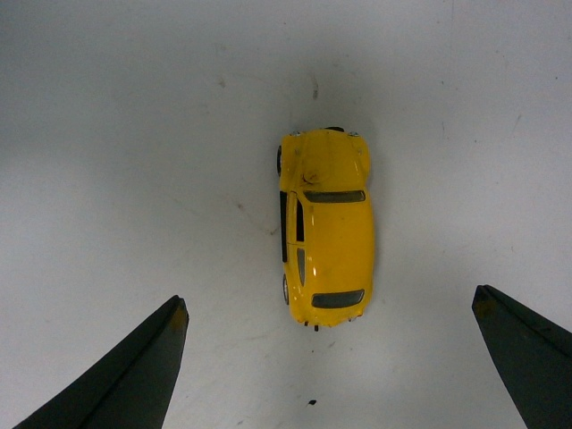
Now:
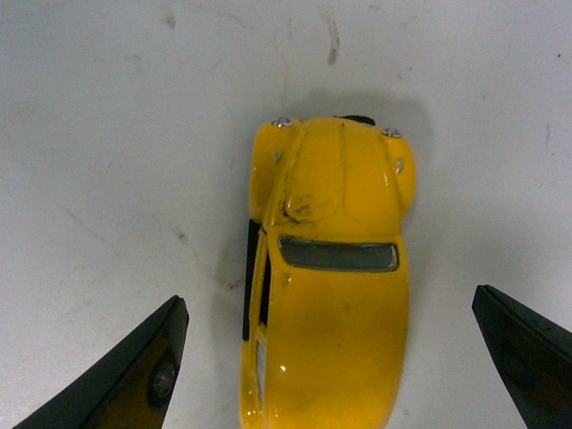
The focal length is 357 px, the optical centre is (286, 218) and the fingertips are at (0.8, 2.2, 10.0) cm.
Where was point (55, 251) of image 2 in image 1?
[167, 222]
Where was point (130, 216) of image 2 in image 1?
[209, 197]
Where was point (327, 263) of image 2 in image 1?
[330, 201]
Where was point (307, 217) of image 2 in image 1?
[316, 181]
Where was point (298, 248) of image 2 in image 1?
[314, 196]
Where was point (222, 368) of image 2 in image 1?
[272, 283]
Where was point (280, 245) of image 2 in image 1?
[304, 195]
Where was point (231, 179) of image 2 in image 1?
[265, 170]
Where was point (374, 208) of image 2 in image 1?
[349, 174]
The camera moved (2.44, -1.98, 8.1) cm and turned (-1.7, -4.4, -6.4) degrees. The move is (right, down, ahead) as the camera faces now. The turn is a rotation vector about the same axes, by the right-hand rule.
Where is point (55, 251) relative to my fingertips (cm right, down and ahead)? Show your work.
Same point in image 1: (167, 222)
Lens distortion: small
Without the rotation = (167, 222) rotated by (1.7, 4.4, 6.4) degrees = (198, 200)
Parallax in x = 198 - 55 = 143 px
Pixels from centre = 198 - 286 = -88 px
Depth = (focal length * move right - pixels from centre * move ahead) / parallax = (357 * 2.44 - (-88) * 8.1) / 143 = (871.08 - (-712.8)) / 143 = 1583.88 / 143 = 11.1 cm
Right of the camera = (x - centre x) * depth / focal length = (55 - 286) * 11.1 / 357 = -7.2 cm
Down from the camera = (y - centre y) * depth / focal length = (251 - 218) * 11.1 / 357 = 1.0 cm
From the fingertips = (right, down, depth) - fingertips = (-7.2, 1.0, 11.1) - (0.8, 2.2, 10.0) = (-8.0, -1.2, 1.1) cm
Between the fingers? no
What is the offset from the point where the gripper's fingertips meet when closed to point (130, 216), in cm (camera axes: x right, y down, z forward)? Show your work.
Same point in image 1: (209, 197)
Lens distortion: small
Without the rotation = (209, 197) rotated by (1.7, 4.4, 6.4) degrees = (240, 180)
Parallax in x = 240 - 130 = 110 px
Pixels from centre = 240 - 286 = -46 px
Depth = (focal length * move right - pixels from centre * move ahead) / parallax = (357 * 2.44 - (-46) * 8.1) / 110 = (871.08 - (-372.6)) / 110 = 1243.68 / 110 = 11.3 cm
Right of the camera = (x - centre x) * depth / focal length = (130 - 286) * 11.3 / 357 = -4.9 cm
Down from the camera = (y - centre y) * depth / focal length = (216 - 218) * 11.3 / 357 = -0.1 cm
From the fingertips = (right, down, depth) - fingertips = (-4.9, -0.1, 11.3) - (0.8, 2.2, 10.0) = (-5.7, -2.3, 1.3) cm
Between the fingers? no
